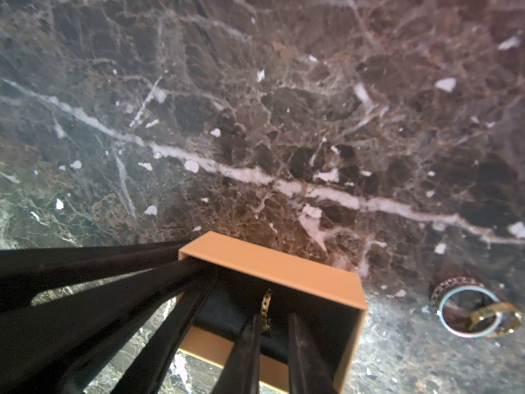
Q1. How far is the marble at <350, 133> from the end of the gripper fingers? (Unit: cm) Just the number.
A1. 8.4

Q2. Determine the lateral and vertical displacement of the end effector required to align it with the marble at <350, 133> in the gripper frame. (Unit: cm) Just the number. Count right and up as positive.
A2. [3.2, 7.1]

